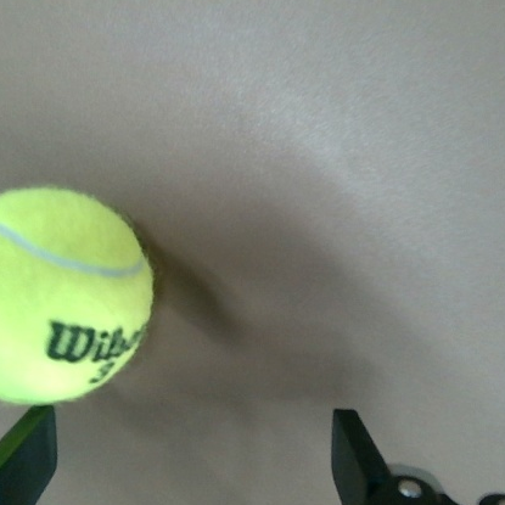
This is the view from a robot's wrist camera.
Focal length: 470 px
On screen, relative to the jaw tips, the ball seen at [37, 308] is higher.
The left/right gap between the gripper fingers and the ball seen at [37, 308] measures 0.039 m to the left.
